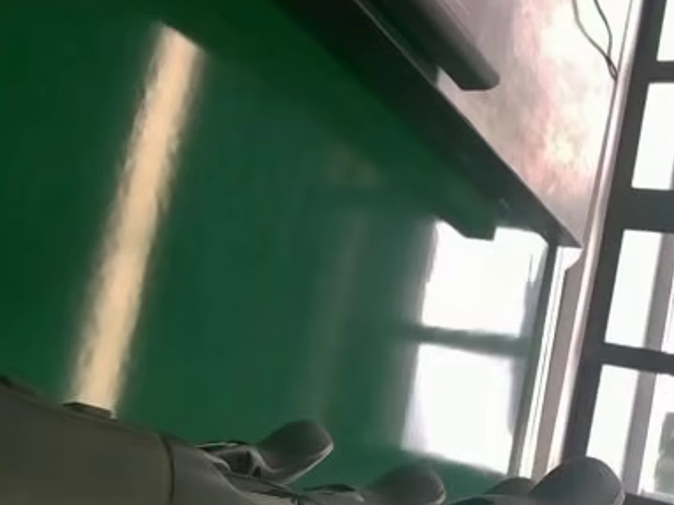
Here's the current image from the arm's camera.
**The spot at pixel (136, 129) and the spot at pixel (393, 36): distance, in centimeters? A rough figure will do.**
About 16 centimeters.

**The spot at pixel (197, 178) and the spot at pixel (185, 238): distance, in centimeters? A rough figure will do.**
About 3 centimeters.

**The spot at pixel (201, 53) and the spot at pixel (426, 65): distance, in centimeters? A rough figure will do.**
About 15 centimeters.

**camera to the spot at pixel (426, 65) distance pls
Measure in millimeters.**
About 488 millimeters.

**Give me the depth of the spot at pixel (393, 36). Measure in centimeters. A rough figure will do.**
About 46 centimeters.

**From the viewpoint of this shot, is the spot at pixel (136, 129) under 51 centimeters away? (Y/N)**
Y.

